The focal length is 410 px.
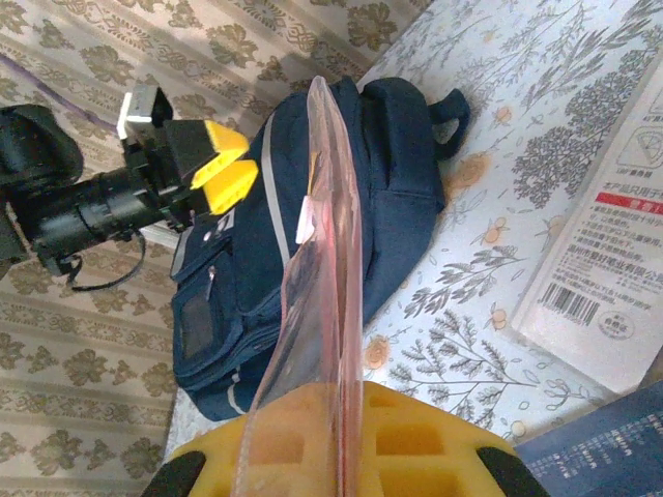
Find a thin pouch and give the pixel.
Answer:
[323,269]

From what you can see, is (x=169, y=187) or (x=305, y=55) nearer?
(x=169, y=187)

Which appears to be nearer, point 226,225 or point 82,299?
point 226,225

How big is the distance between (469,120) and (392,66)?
0.192 m

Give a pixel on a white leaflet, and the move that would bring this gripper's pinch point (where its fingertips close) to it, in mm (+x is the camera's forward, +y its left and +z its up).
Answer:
[606,238], offset (133, -153, 41)

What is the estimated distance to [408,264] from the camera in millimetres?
335

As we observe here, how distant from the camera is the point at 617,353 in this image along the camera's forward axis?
0.201 m

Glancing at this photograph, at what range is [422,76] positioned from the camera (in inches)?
17.35

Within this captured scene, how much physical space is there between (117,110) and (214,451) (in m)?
0.742

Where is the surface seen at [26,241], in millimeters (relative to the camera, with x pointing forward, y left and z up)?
(335, 259, 5)

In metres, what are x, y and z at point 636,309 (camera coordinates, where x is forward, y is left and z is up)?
(0.203, -0.153, -0.031)

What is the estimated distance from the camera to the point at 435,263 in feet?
1.087

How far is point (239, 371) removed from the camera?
462mm

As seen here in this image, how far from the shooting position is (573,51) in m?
0.290

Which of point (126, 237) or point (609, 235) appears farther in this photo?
point (126, 237)

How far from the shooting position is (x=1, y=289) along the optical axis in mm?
715

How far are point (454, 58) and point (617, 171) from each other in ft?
0.753

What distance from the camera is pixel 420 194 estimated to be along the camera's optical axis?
1.056 ft

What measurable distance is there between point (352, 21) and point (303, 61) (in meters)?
0.092
